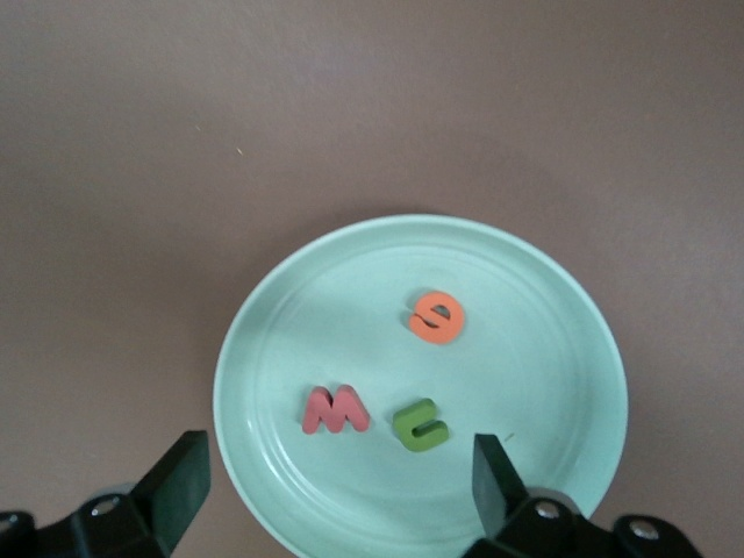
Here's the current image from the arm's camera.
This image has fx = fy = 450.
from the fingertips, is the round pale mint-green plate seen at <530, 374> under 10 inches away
yes
